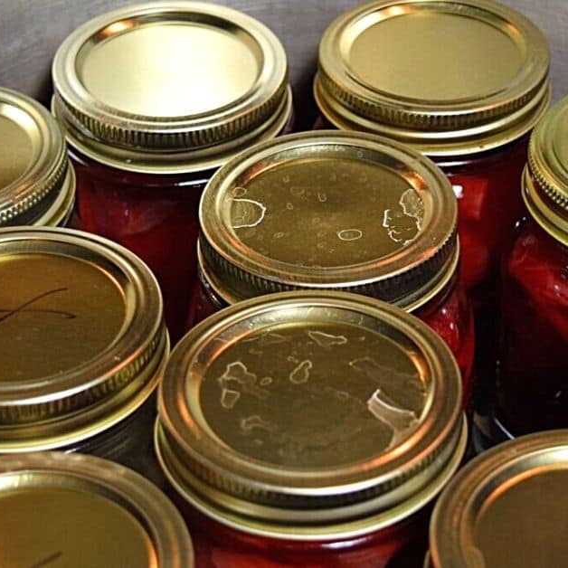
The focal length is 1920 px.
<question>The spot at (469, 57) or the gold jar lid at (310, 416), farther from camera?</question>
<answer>the spot at (469, 57)</answer>
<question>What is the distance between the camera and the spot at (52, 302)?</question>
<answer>approx. 492 millimetres</answer>
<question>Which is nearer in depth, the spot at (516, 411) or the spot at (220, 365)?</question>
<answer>the spot at (220, 365)</answer>
